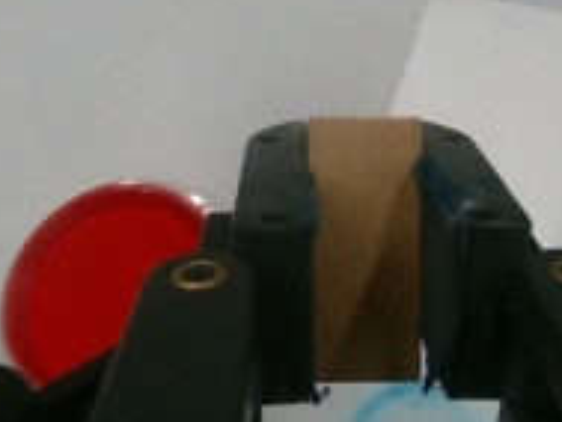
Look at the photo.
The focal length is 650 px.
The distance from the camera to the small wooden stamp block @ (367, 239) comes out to 3.7 in.
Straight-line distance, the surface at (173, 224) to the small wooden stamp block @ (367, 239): 5.1 in.
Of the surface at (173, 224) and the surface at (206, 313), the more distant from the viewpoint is the surface at (173, 224).
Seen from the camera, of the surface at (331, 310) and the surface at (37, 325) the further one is the surface at (37, 325).
